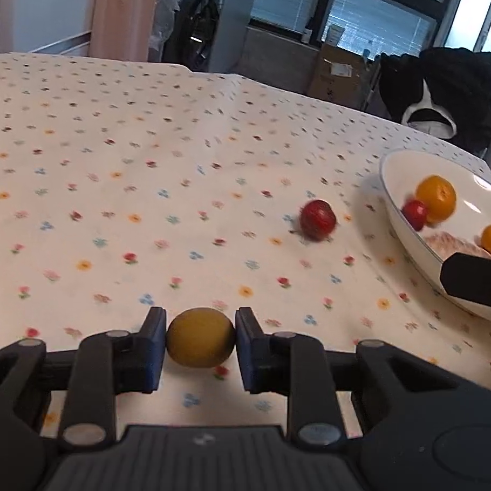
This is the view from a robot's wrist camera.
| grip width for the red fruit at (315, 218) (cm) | 2.4 |
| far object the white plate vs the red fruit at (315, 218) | white plate |
